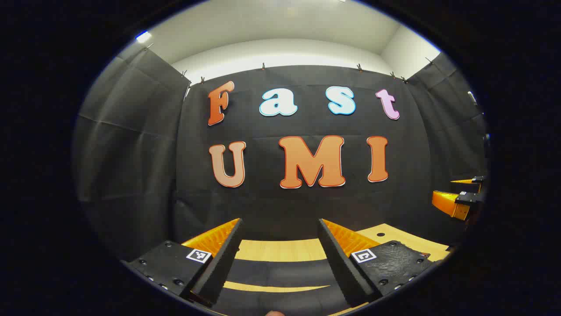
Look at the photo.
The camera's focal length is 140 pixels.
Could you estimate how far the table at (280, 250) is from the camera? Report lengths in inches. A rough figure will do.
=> 25 in
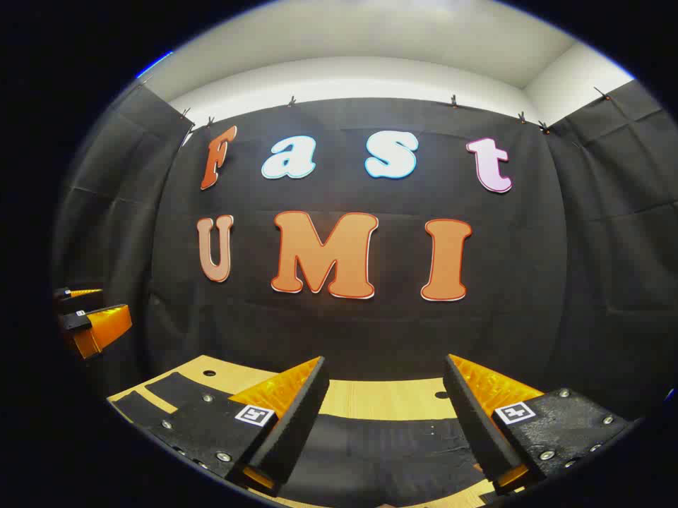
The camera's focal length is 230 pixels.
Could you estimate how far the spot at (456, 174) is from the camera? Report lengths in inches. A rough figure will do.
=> 28 in
